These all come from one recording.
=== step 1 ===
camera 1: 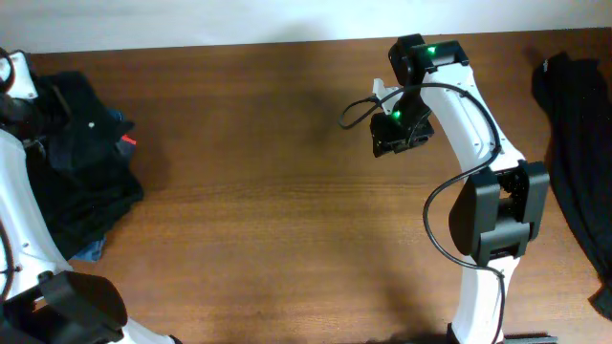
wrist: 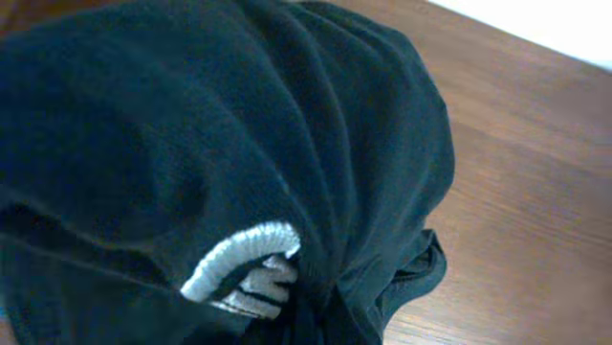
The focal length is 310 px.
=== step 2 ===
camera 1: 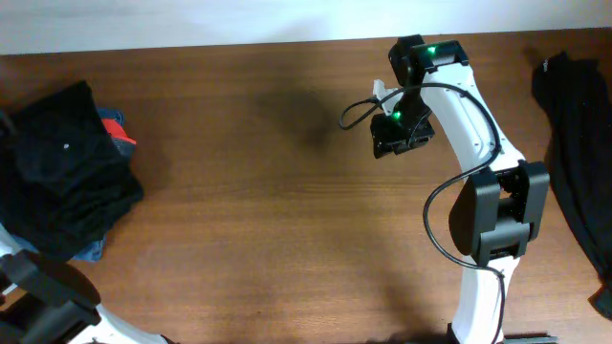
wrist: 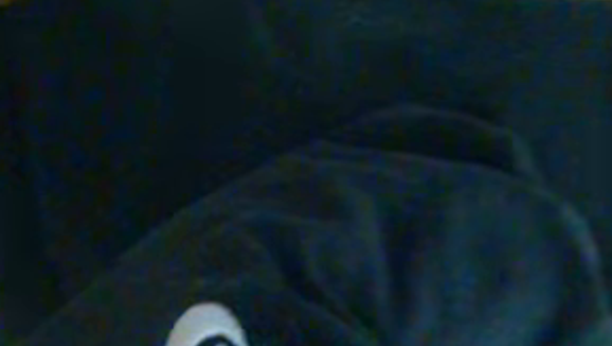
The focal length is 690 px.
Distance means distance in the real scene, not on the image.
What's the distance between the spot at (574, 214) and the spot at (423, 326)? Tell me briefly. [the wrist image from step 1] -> Best guess: 9.8 in.
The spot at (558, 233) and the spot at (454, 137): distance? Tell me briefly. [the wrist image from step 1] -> That's roughly 7.0 in.
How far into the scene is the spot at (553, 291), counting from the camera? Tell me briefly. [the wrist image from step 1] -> About 14.9 in from the camera.
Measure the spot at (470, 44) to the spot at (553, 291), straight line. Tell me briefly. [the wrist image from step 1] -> 13.0 in or so.
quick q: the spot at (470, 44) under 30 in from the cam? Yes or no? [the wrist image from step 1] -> yes
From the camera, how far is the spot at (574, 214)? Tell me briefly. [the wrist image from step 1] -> 15.6 in, roughly.
